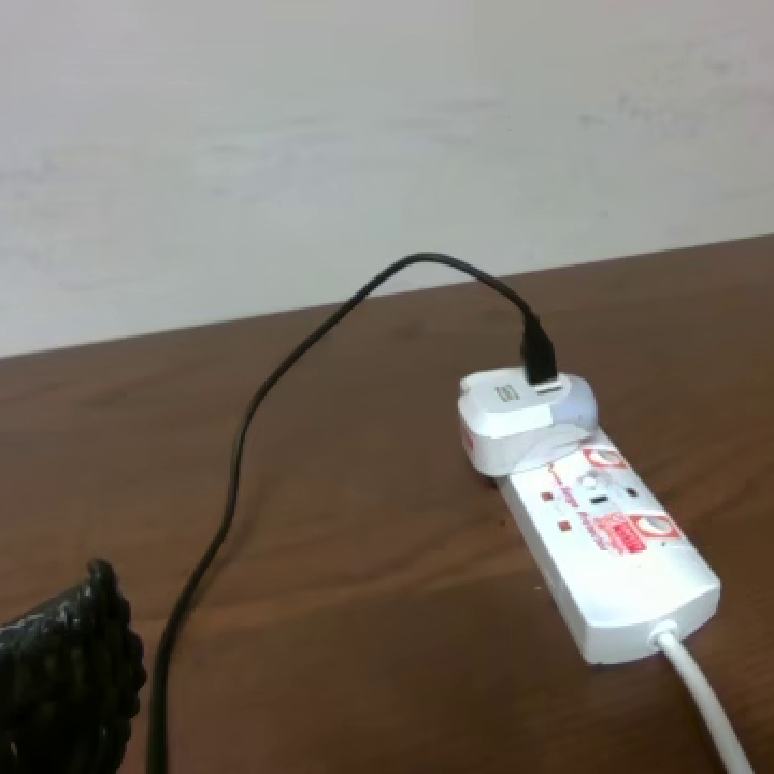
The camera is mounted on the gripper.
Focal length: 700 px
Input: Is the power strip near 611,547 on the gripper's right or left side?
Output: right
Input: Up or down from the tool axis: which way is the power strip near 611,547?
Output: down
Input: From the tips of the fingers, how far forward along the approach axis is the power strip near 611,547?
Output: ~17.4 centimetres
